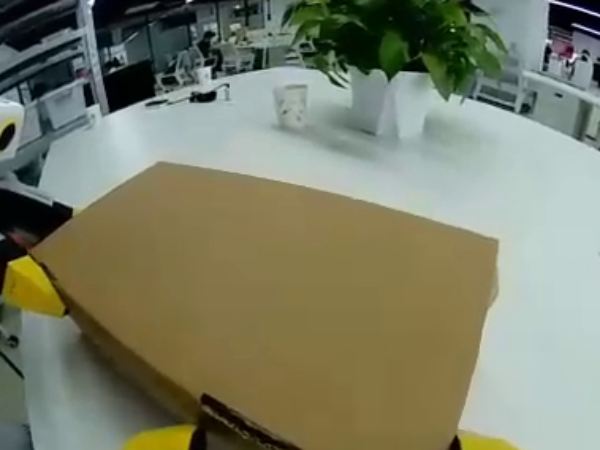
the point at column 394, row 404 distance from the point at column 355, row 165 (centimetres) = 41.8
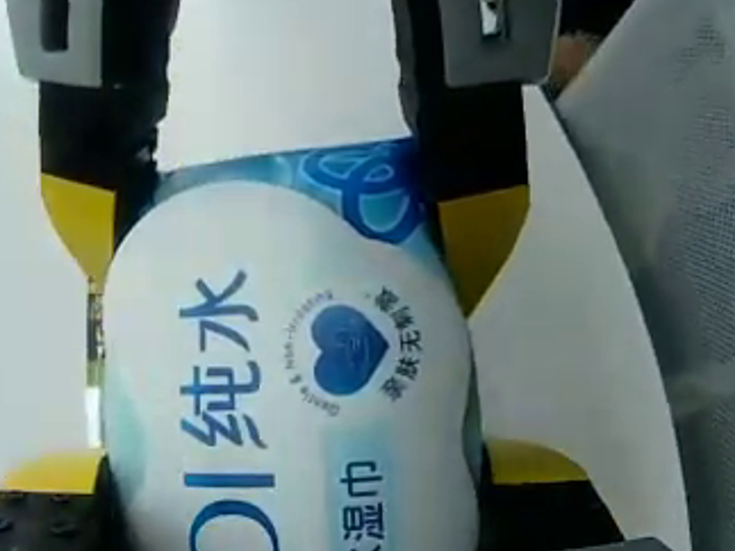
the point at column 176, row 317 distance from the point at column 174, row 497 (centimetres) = 3.6
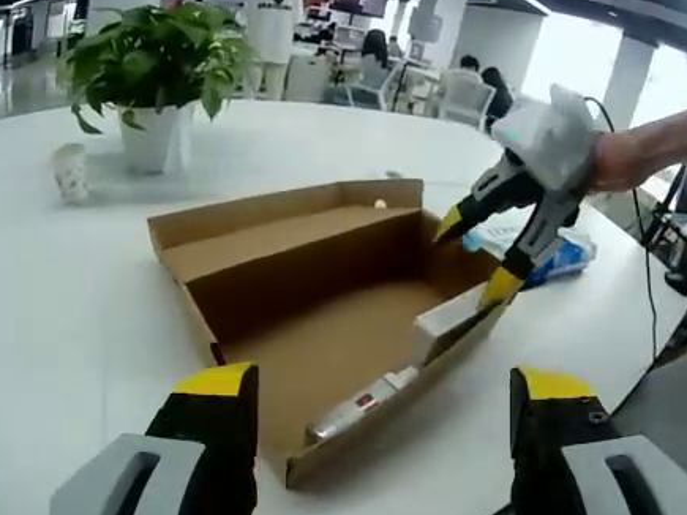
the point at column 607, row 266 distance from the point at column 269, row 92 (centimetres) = 286.6
